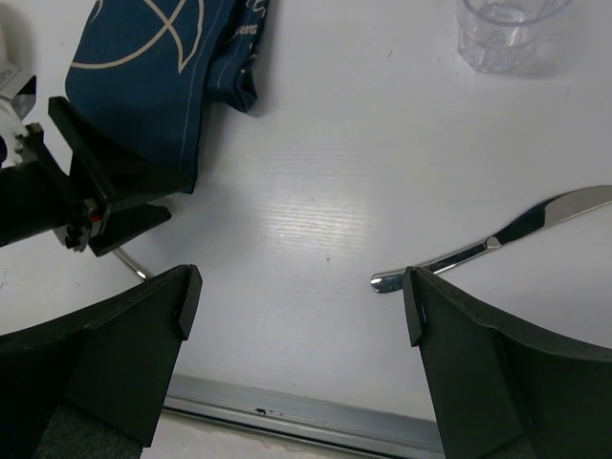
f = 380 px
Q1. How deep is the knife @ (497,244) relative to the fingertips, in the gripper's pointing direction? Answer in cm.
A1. The knife @ (497,244): 11.9 centimetres.

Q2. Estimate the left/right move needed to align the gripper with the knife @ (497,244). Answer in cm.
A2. Maybe 16.6 centimetres right.

